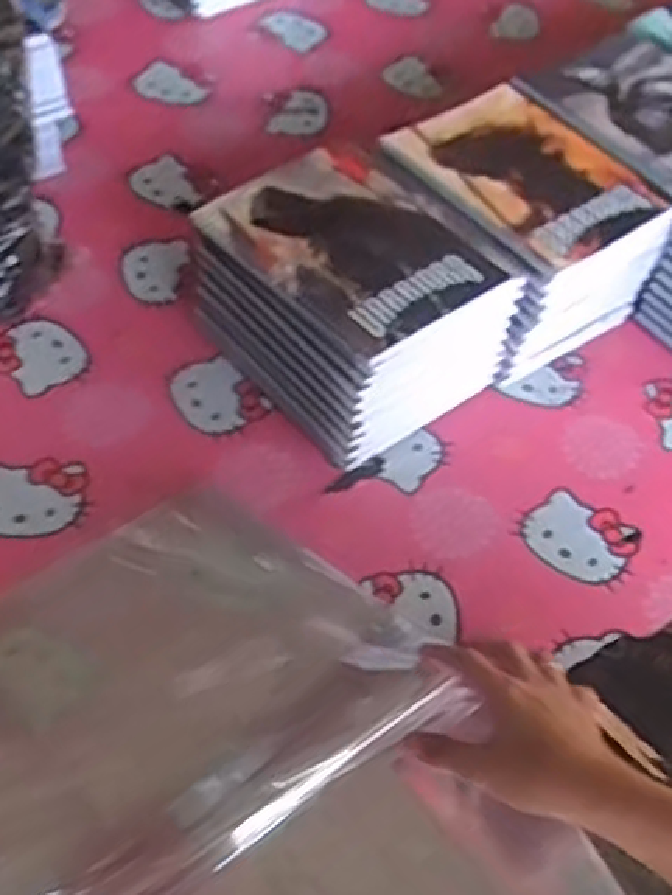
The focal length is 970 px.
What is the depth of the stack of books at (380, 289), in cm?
76.3
